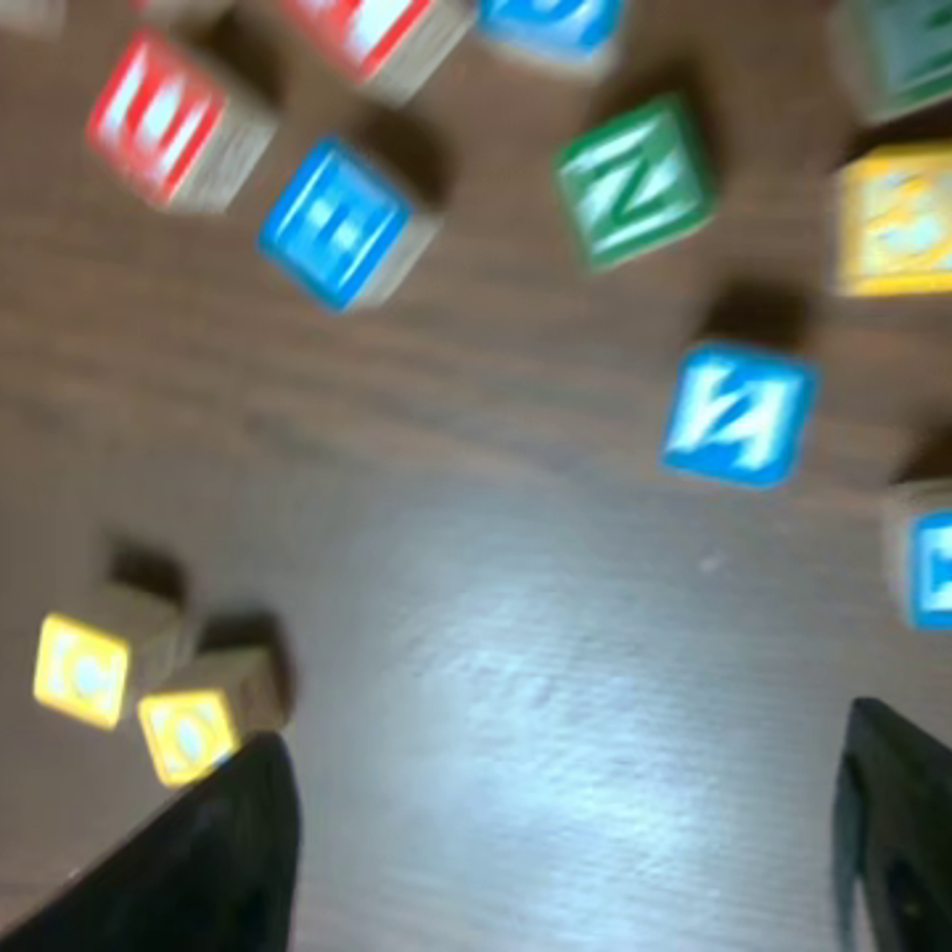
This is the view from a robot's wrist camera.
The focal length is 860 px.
One person says the yellow cube at (924, 236) is left of the wooden block at (212, 704) in the camera view; another says right. Which word did the correct person use: right or left?
Right
Scanning the photo from the right edge inward, does the blue-lettered cube at (347, 234) show up earlier than the yellow cube at (924, 236)?
No
Is a small rightward camera yaw a good way to centre the wooden block at (212, 704)?
No
